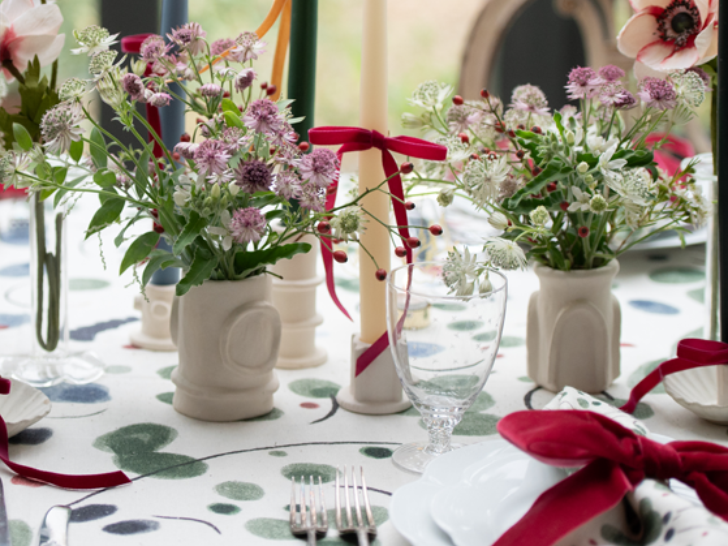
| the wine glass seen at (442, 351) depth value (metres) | 1.081 |
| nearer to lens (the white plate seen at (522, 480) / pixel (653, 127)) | white plate seen at (522, 480) |
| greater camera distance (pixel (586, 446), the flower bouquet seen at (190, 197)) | flower bouquet seen at (190, 197) |
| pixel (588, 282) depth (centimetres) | 120.0 |
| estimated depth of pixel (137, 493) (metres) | 1.077 |
